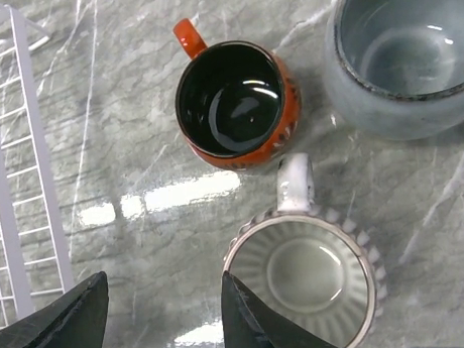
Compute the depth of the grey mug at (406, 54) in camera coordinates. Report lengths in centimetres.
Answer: 25.8 cm, roughly.
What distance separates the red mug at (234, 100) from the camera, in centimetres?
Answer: 29.3 cm or so.
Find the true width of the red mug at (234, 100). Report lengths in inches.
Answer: About 3.0 in.
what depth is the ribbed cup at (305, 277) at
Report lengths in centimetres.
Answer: It's 29.3 cm away.
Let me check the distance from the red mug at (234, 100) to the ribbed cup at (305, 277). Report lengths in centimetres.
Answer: Around 14.1 cm.
